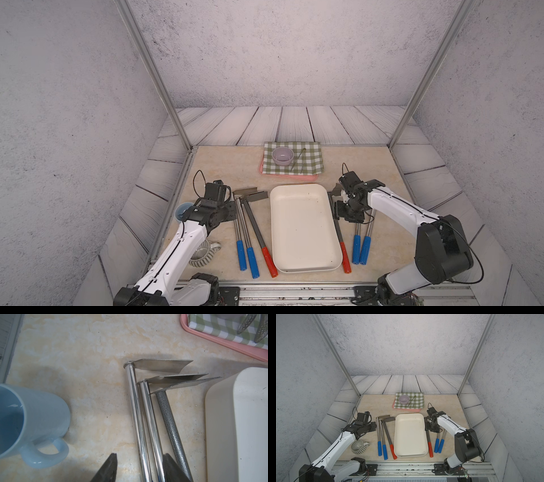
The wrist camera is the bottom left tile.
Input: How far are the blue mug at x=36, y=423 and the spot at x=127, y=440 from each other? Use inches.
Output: 6.0 in
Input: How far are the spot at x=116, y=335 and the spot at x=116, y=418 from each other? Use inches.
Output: 7.4 in
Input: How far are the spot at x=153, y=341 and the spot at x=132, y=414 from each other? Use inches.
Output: 7.2 in
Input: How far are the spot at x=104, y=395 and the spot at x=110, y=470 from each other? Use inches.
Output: 6.3 in
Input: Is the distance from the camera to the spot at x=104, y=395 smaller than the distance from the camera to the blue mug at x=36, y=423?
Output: No
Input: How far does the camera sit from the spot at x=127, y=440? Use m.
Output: 0.207 m
